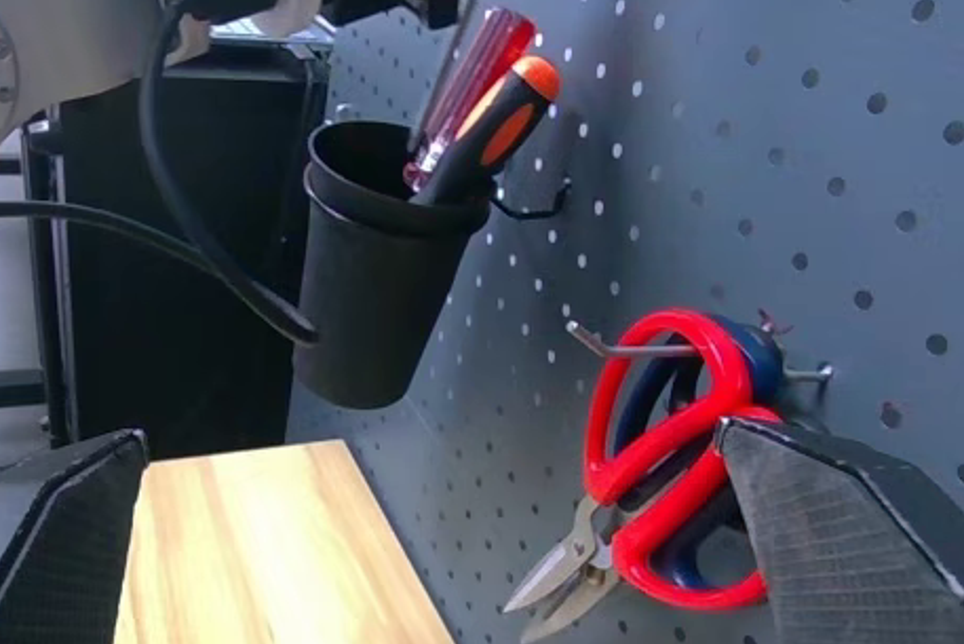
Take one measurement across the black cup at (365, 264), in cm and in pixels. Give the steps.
Real size: about 6.2 cm
Edge pixels: (307, 261), (456, 271)
Size in the image = sqrt((456 - 307)^2 + (271 - 261)^2) = 149 px
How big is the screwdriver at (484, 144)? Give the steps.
Real size: about 6.4 cm
Edge pixels: (440, 204), (546, 62)
Size in the image = sqrt((546 - 440)^2 + (204 - 62)^2) = 177 px
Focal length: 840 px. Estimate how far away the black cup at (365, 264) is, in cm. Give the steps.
Distance from the camera = focal length * real size / size in the image = 840 * 6.2 / 149 = 35.0 cm
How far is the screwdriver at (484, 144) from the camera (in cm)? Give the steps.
Distance from the camera = focal length * real size / size in the image = 840 * 6.4 / 177 = 30.4 cm
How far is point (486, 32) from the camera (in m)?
0.316
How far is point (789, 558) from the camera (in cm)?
9.1
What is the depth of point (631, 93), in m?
0.297
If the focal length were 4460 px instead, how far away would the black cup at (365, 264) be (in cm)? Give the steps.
Distance from the camera = focal length * real size / size in the image = 4460 * 6.2 / 149 = 185.6 cm
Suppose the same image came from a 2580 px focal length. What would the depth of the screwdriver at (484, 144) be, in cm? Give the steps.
Distance from the camera = focal length * real size / size in the image = 2580 * 6.4 / 177 = 93.3 cm
